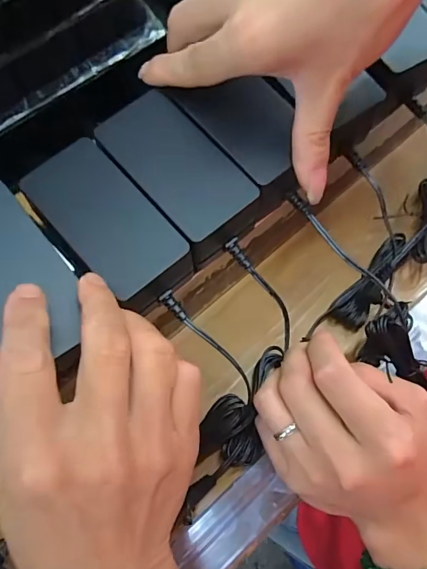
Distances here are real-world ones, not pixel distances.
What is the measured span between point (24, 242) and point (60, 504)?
0.128 meters

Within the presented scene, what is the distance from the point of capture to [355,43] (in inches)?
7.81

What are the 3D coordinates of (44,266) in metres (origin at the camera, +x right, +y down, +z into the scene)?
(-0.083, -0.004, 0.211)

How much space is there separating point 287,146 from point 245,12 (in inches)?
2.90

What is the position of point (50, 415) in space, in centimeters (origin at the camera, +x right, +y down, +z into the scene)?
(-6.0, 5.1, 14.7)

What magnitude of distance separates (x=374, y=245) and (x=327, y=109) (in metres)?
0.128

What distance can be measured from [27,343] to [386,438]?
0.535 feet

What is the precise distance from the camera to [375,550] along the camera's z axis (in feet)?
0.740

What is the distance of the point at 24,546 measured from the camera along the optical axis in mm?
145

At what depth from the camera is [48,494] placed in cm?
13.3

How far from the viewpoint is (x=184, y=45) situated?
0.252 meters

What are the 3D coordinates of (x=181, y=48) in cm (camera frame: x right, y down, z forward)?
(-1.8, -11.9, 25.4)

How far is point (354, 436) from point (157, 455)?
9.8cm

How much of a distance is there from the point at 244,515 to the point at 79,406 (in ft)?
0.471

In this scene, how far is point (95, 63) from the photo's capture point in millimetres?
328

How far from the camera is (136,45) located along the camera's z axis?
1.100ft

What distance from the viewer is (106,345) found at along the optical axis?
16.8 centimetres

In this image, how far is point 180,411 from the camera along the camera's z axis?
0.174 metres
